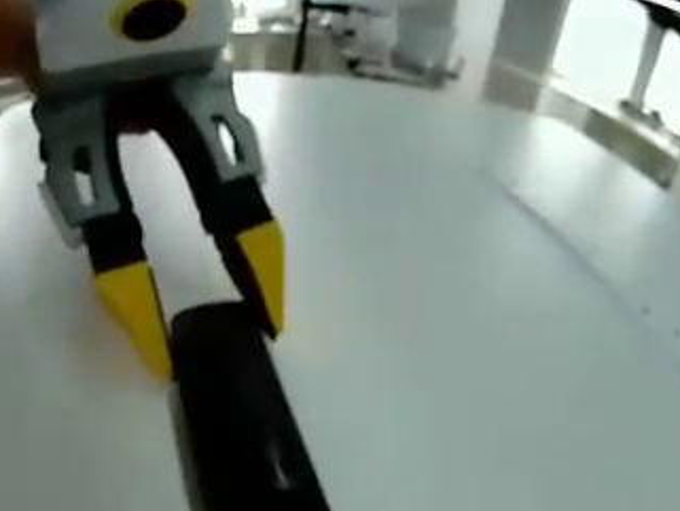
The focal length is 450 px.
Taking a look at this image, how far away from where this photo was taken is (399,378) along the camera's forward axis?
19.3 centimetres

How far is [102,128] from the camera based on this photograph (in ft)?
0.533

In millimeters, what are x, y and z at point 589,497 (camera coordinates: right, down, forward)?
(114, 96, 155)

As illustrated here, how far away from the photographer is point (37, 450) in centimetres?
13.0

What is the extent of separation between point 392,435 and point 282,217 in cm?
17.7

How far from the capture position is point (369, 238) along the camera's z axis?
0.965 ft

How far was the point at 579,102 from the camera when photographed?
2.783 m

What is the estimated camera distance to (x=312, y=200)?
1.081ft

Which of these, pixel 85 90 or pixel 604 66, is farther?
pixel 604 66

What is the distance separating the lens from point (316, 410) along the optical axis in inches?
6.74

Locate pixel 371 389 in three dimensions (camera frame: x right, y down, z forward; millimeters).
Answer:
(14, 57, 186)

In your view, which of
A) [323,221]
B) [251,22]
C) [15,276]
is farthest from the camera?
[251,22]

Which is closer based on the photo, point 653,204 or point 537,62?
point 653,204

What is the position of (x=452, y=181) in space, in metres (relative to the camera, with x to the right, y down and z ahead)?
(0.107, -0.076, 0.423)

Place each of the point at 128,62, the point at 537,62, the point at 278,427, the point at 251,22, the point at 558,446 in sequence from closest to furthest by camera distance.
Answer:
the point at 278,427 < the point at 128,62 < the point at 558,446 < the point at 251,22 < the point at 537,62

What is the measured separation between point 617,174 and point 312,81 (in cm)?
57.2

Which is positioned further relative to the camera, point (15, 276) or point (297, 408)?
point (15, 276)

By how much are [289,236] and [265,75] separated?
584 mm

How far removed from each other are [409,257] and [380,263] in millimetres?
24

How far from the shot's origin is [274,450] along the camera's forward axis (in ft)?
0.398

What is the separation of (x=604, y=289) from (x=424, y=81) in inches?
114.71

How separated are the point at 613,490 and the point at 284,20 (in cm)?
238.0

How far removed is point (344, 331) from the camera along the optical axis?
214mm
